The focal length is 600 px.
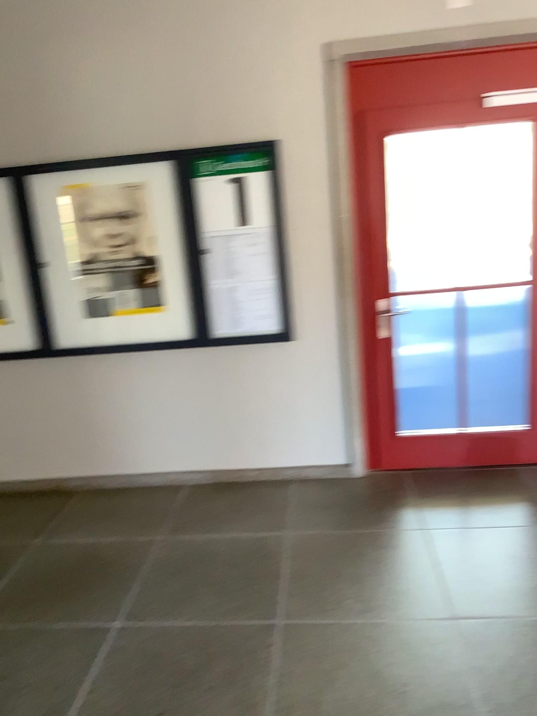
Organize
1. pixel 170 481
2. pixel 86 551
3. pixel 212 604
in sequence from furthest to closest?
pixel 170 481 > pixel 86 551 > pixel 212 604

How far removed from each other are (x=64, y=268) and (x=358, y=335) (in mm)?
1805

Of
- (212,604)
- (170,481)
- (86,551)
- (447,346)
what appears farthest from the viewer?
(170,481)

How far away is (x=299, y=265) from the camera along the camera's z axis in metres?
3.47

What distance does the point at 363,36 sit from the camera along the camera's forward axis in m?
3.12

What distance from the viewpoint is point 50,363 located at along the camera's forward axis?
3758 millimetres

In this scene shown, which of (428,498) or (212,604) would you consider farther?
(428,498)

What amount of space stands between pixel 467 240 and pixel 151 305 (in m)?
1.88

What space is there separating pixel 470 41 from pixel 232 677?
3180 millimetres

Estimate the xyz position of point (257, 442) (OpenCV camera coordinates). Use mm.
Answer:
(-62, 574, 3736)

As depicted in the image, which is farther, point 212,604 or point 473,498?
point 473,498

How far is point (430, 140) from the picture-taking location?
3.29 m

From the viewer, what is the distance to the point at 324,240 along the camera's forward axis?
3422mm

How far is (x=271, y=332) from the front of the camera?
11.7 ft

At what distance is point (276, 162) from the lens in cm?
334

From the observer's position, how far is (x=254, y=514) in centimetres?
329

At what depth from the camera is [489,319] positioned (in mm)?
3430

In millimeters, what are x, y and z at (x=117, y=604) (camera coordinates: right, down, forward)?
(-648, 1099, 2584)

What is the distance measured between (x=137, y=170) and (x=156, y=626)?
2399 mm

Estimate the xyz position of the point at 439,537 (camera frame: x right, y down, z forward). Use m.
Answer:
(0.84, 0.91, 2.90)

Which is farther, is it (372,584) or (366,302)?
(366,302)

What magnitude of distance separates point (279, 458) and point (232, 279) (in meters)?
1.15

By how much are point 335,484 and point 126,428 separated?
4.48 ft
